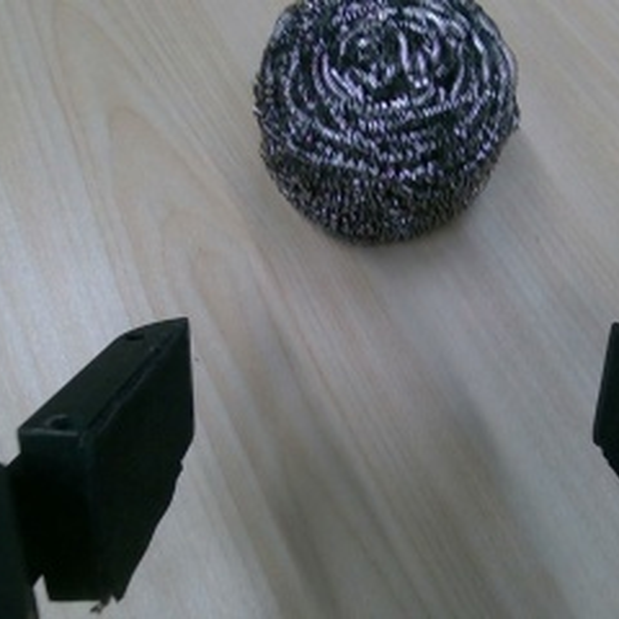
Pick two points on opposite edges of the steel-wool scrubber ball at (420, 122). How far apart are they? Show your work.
True size: about 5.5 cm
Edge pixels: (259, 122), (517, 122)
Size in pixels = 517 - 259 = 258 px
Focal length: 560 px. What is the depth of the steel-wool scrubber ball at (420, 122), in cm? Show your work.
Distance from the camera = focal length * true size / size in pixels = 560 * 5.5 / 258 = 11.9 cm
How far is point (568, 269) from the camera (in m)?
0.145
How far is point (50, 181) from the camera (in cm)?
15.1
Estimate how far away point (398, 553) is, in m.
0.126
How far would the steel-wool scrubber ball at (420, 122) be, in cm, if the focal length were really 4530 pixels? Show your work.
Distance from the camera = focal length * true size / size in pixels = 4530 * 5.5 / 258 = 96.6 cm
